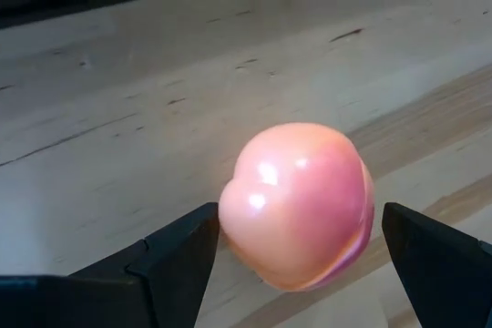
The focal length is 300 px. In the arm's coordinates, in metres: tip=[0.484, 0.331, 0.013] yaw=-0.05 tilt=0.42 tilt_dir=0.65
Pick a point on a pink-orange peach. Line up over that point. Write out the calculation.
Pink-orange peach: at (295, 197)
Where the gripper would land: (308, 218)
Offset right in the image: about -0.011 m
Offset up in the image: about 0.011 m
Image right, in the arm's axes = (cos(yaw), sin(yaw)) = (cos(-0.05), sin(-0.05)) = (0.999, -0.050)
Image up, in the arm's axes = (-sin(yaw), cos(yaw)) = (0.050, 0.999)
Move = offset right * image right + offset up * image up = -0.011 * (0.999, -0.050) + 0.011 * (0.050, 0.999) = (-0.010, 0.012) m
New position = tip + move = (0.484, 0.331) + (-0.010, 0.012) = (0.474, 0.343) m
Length of the move = sqrt((-0.010)^2 + 0.012^2) = 0.016 m
Lined up to begin with (within 0.02 m)? 0.016 < 0.02, so yes
